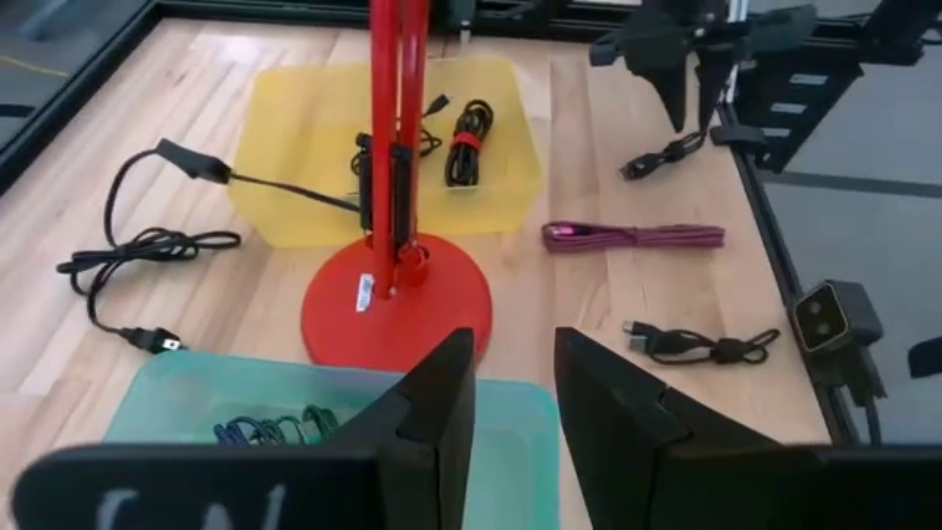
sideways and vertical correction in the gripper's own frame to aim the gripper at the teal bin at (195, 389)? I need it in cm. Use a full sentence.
The in-plane displacement from the gripper axis to the teal bin at (195, 389) amounts to 20.2 centimetres left and 13.2 centimetres down.
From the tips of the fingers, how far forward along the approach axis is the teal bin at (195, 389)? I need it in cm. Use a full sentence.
In the gripper's forward direction, the gap from the tips to the teal bin at (195, 389) measures 17.8 centimetres.
